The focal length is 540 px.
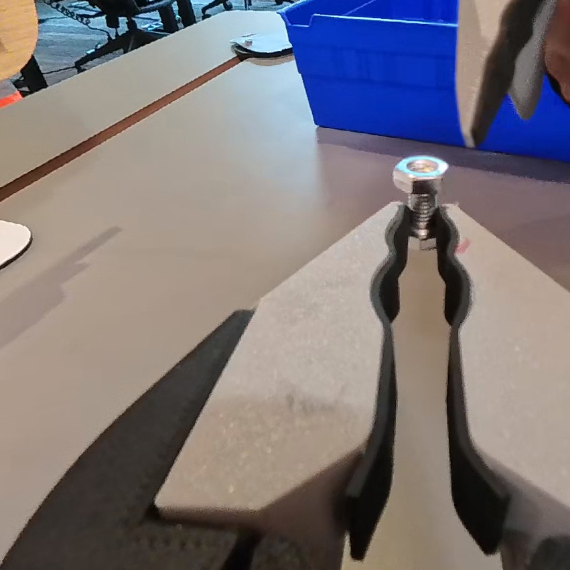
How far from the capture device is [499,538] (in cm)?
7.2

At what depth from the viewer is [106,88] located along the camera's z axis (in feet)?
2.209

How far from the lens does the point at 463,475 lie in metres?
0.070

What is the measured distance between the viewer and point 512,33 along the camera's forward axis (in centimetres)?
13.6

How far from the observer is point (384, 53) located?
410 millimetres

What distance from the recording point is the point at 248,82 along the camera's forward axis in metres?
0.633

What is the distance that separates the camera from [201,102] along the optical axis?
0.605m

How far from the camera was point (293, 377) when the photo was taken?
0.280 feet

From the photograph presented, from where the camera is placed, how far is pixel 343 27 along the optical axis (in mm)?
416
